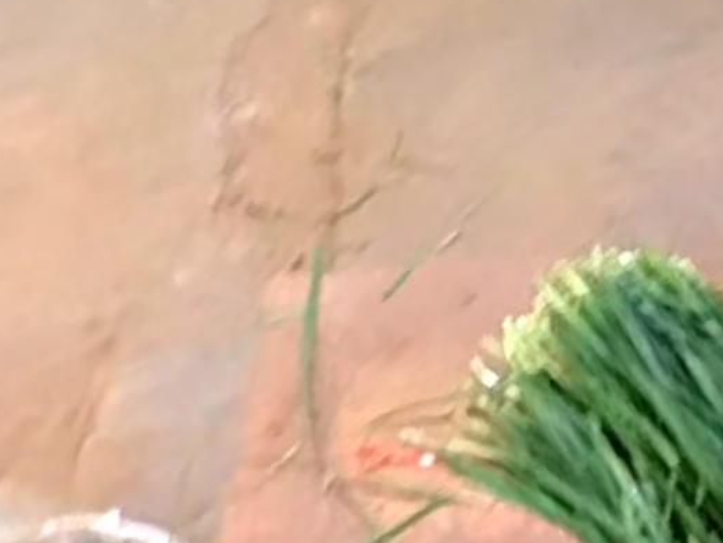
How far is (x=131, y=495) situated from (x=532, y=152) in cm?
61.2

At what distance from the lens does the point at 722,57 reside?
1390 mm

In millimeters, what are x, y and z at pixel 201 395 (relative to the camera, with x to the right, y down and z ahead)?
(-157, 129, 1171)

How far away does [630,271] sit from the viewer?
773mm

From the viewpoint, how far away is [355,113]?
1.449m

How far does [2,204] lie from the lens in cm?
143.8

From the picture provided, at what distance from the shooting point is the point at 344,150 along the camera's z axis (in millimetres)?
1411

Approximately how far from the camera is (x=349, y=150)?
140.9cm

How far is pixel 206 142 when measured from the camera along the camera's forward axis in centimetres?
143.2

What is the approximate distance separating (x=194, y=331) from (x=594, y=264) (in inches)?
22.18

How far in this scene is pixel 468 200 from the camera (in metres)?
1.317

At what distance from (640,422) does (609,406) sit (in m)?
0.030

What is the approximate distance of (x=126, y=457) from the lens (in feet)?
3.791

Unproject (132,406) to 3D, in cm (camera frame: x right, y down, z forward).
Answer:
(-22.8, 14.2, 119.3)

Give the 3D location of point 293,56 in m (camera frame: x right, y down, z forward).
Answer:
(-0.079, -0.282, 1.547)

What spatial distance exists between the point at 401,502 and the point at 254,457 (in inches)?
4.58
